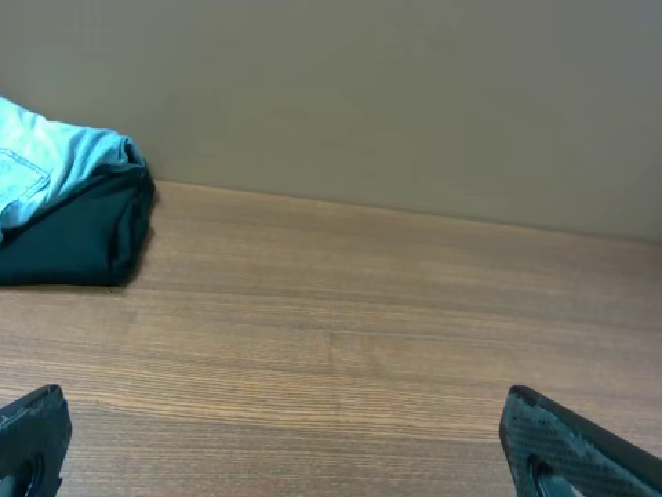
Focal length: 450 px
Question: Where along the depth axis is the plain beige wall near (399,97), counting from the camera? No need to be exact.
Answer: Relative to the camera, the plain beige wall near (399,97) sits at a depth of 22 in.

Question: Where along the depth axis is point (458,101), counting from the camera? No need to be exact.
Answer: Relative to the camera, point (458,101) sits at a depth of 23 in.

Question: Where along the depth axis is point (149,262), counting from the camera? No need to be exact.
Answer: Relative to the camera, point (149,262) sits at a depth of 17 in.

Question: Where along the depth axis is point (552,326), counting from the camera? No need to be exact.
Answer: Relative to the camera, point (552,326) sits at a depth of 18 in.

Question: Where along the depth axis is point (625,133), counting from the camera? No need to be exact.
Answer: Relative to the camera, point (625,133) sits at a depth of 25 in.

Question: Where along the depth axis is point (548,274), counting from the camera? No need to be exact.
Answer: Relative to the camera, point (548,274) sits at a depth of 22 in.

